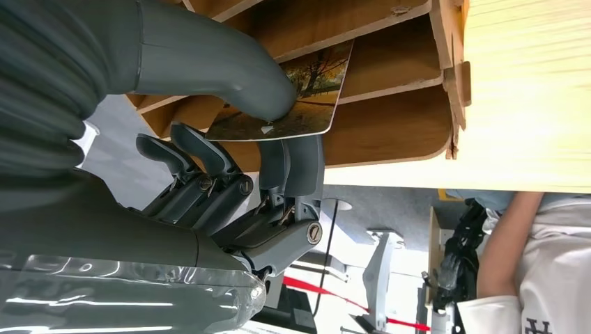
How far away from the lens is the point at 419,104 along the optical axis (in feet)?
0.437

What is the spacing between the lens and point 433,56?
111 mm

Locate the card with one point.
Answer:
(318, 104)

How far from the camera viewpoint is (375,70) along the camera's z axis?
12.3 centimetres

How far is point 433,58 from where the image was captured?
0.362 ft

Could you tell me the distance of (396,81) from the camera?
113 mm
